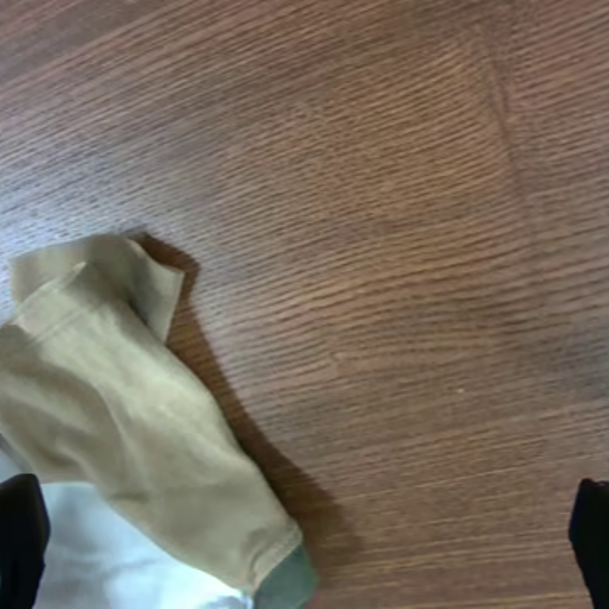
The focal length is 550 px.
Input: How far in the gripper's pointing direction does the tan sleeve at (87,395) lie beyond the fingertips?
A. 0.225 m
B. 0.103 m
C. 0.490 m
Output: B. 0.103 m
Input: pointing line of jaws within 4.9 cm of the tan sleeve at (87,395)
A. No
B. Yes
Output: A. No
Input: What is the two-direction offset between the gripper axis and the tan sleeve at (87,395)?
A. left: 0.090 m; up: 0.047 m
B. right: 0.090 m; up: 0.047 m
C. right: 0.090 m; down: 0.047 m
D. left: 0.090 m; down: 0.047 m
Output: D. left: 0.090 m; down: 0.047 m
